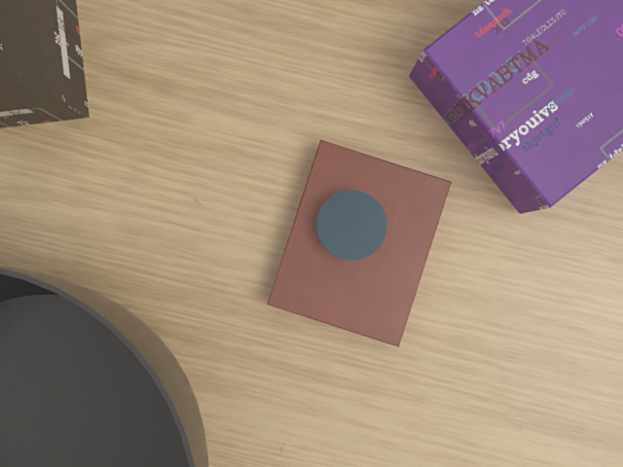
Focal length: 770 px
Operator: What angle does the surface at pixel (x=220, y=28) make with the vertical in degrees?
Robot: 90 degrees
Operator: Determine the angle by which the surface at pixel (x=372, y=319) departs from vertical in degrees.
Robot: 90 degrees
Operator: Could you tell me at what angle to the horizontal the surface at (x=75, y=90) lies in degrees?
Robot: 90 degrees
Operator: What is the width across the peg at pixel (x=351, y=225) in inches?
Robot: 1 in
